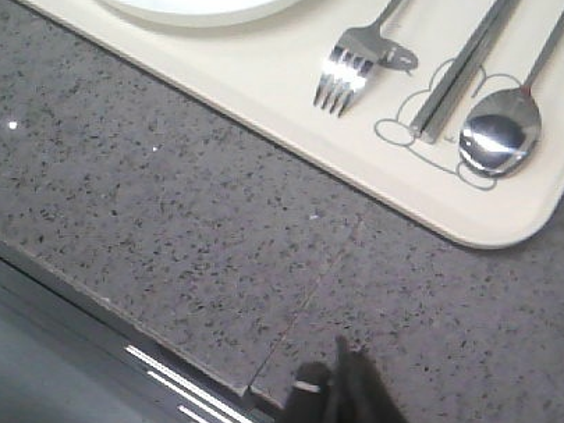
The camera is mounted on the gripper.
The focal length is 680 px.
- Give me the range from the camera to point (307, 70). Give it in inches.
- 14.4 in
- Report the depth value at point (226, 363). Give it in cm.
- 29.8 cm
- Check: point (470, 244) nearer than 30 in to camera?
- yes
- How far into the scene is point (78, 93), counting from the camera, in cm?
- 36.6 cm
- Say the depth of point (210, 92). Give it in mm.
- 361 mm
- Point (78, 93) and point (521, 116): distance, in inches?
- 8.9 in
